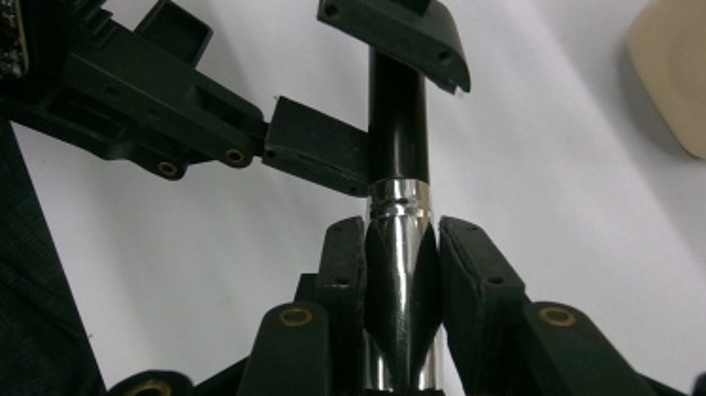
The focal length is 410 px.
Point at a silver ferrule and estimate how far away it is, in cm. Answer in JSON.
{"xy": [403, 306], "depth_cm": 8.0}
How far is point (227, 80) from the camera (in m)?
0.217
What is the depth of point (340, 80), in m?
0.212
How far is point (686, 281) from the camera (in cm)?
18.7
